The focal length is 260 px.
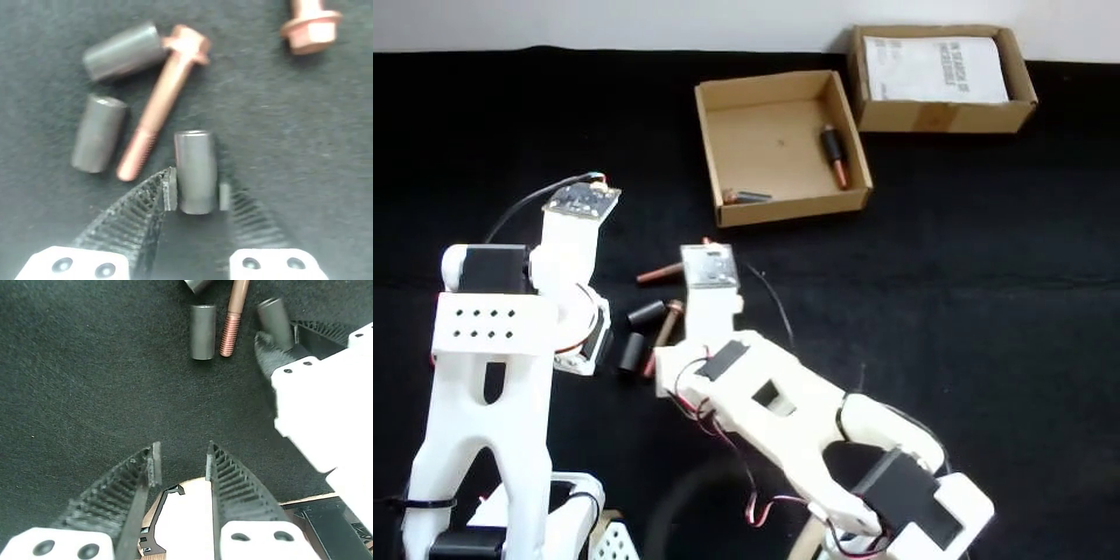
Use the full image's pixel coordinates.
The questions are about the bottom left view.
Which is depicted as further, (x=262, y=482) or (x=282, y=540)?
(x=262, y=482)

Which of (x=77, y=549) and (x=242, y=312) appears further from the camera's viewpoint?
(x=242, y=312)

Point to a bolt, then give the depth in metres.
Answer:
[232,320], 0.173 metres

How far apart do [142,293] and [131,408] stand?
84mm

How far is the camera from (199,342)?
175 millimetres

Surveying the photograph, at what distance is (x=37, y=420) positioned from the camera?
0.215m

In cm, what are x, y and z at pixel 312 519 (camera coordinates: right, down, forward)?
(12.8, 9.9, 25.8)

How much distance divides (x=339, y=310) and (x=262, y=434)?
0.343ft

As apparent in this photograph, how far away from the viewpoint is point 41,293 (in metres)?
0.172

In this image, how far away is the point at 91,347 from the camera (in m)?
0.188

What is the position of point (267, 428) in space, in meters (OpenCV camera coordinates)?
(0.072, 0.010, 0.219)

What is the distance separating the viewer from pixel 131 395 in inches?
8.07

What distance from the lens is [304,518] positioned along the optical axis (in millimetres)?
262

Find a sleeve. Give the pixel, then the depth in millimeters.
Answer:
[203,332], 171 millimeters

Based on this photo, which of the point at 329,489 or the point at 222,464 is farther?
the point at 329,489

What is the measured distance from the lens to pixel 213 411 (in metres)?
0.212

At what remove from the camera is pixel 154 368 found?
195 millimetres

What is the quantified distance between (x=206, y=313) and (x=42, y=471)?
0.194 m

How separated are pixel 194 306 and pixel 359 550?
0.791ft
